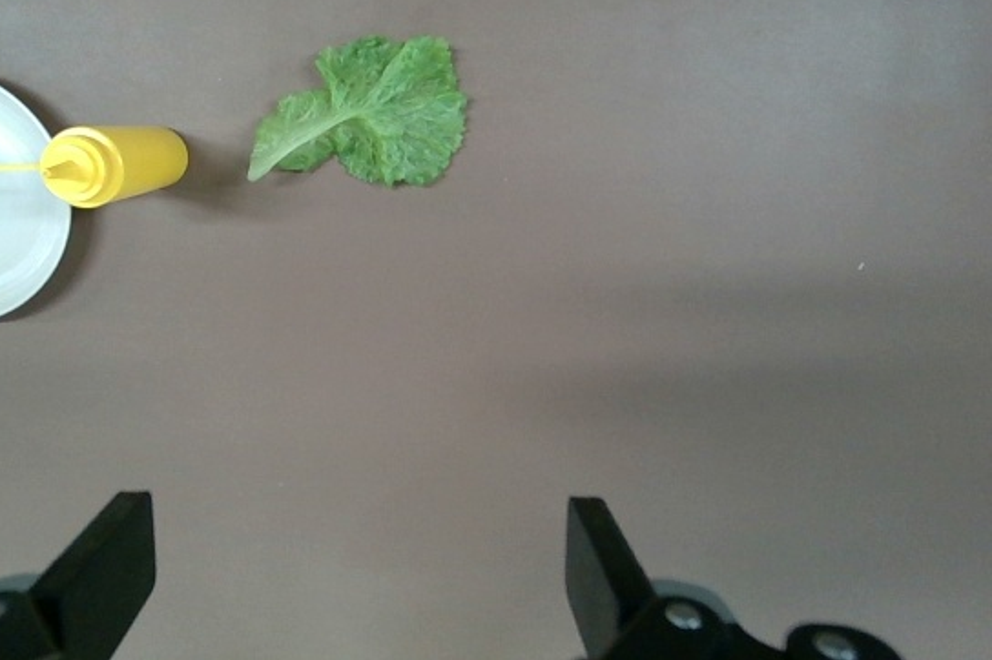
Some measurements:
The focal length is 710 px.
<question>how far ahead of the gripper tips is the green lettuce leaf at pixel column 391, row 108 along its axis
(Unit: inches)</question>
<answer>14.9</answer>
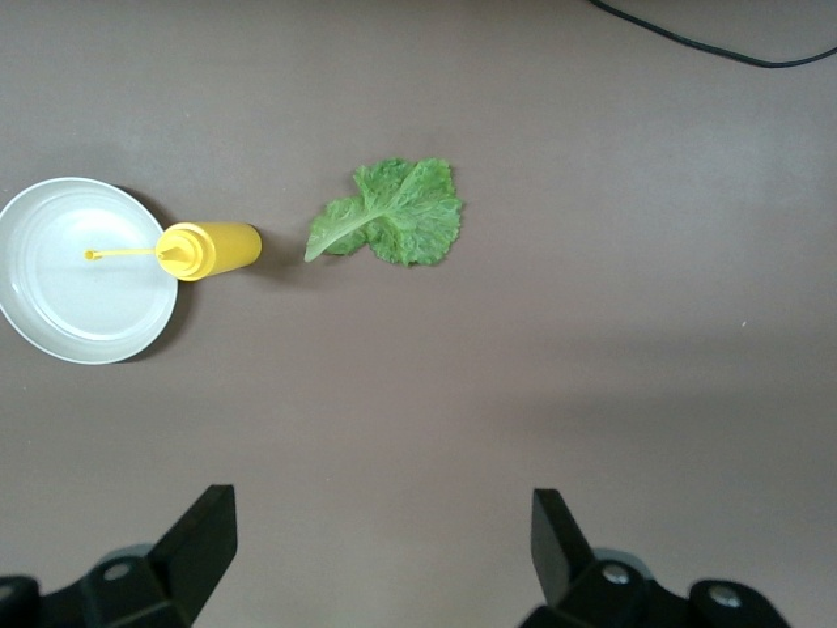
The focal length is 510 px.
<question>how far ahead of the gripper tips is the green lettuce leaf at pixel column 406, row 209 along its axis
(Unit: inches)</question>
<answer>14.9</answer>
